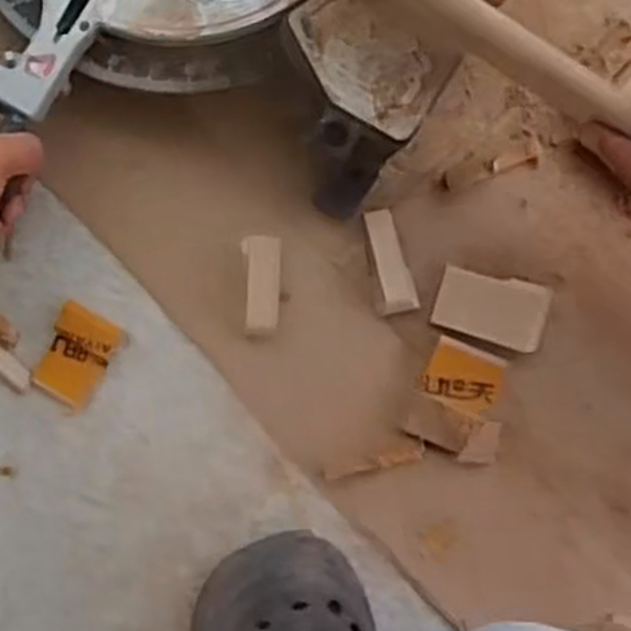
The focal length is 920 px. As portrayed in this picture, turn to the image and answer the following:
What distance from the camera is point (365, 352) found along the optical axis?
0.654m

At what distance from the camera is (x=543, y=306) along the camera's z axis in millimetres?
650

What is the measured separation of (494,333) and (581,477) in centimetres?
10.8

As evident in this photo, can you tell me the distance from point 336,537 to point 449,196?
0.246m

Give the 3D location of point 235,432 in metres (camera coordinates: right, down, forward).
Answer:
(-0.058, 0.081, 0.666)

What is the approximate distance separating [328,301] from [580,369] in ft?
0.564

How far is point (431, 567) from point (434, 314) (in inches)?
6.71

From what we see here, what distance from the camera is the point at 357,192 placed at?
0.634m

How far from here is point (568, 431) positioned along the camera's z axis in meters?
0.665

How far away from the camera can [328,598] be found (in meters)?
0.621

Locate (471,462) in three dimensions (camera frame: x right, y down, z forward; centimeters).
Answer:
(10.0, 9.5, 66.3)

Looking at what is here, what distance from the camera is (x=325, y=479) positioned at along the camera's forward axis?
66.2 centimetres

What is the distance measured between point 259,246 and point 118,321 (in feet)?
0.379

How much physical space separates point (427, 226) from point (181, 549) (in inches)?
11.11

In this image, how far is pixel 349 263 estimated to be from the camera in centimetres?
64.6

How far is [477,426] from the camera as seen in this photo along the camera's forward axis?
0.660m

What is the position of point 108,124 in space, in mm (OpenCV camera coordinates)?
(-142, -131, 610)

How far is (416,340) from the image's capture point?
65.5 centimetres
